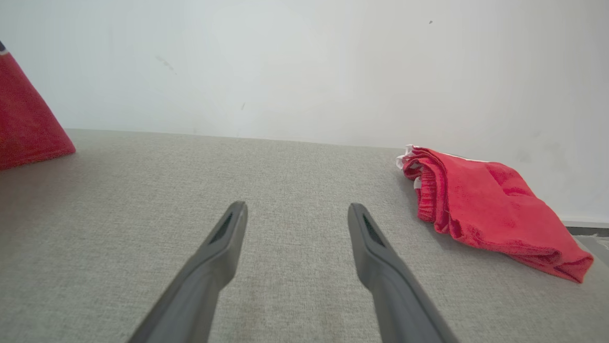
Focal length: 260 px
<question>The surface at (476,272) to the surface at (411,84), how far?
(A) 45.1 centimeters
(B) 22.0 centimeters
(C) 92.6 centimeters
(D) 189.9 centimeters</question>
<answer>A</answer>
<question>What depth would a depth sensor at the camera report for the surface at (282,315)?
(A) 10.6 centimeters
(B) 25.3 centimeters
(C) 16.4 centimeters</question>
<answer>C</answer>
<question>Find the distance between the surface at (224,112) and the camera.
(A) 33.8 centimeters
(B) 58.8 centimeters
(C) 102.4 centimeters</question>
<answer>B</answer>
